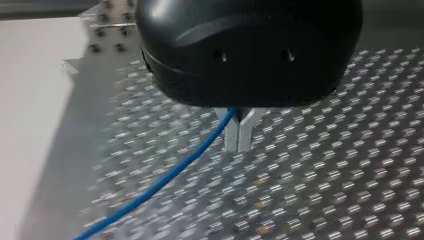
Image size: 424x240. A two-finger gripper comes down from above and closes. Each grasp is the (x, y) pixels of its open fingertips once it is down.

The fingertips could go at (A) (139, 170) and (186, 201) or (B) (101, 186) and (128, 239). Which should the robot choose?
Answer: A

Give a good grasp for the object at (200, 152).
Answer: [[155, 170], [170, 200]]

